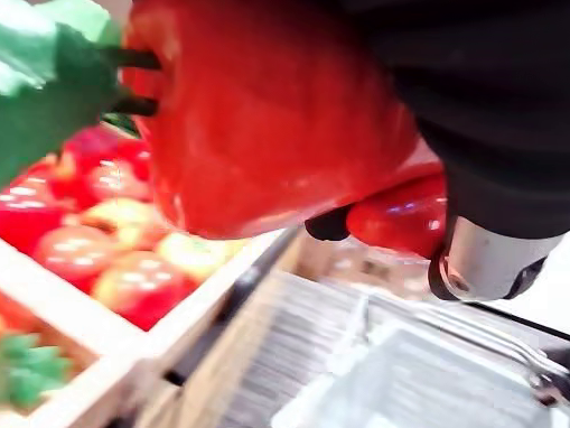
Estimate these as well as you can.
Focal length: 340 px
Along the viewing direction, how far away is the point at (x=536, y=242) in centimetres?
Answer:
7.6
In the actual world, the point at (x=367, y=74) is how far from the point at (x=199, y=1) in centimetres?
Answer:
3.7
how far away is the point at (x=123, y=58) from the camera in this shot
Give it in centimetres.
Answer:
6.9
